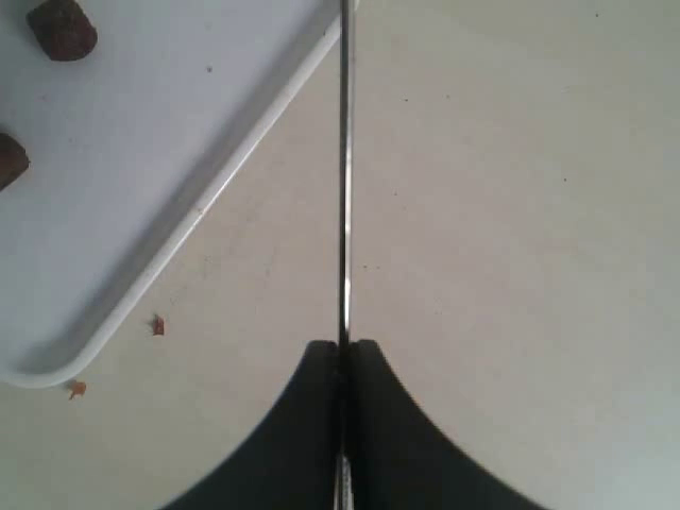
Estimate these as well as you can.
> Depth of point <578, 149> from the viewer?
26.7 centimeters
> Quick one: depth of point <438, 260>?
26.3 centimeters
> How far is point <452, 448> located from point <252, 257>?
19.3 centimeters
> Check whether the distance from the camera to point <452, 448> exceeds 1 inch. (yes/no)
yes
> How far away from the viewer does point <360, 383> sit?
9.5 centimeters
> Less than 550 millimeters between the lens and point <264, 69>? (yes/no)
yes
